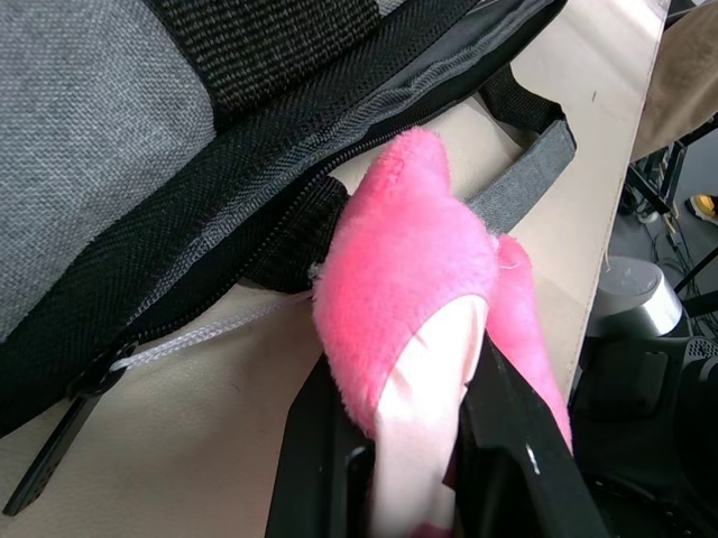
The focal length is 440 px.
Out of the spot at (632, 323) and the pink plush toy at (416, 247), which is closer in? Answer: Of the spot at (632, 323) and the pink plush toy at (416, 247), the shallower in depth is the pink plush toy at (416, 247).
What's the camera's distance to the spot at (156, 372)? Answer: The spot at (156, 372) has a depth from the camera of 9.1 centimetres.
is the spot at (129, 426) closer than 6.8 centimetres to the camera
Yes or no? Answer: No
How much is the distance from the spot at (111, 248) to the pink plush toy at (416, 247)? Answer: The distance of the spot at (111, 248) from the pink plush toy at (416, 247) is about 5.0 centimetres.
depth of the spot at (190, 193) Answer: Relative to the camera, the spot at (190, 193) sits at a depth of 7.8 centimetres.
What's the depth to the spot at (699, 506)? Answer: The camera sees the spot at (699, 506) at a depth of 23.1 centimetres.
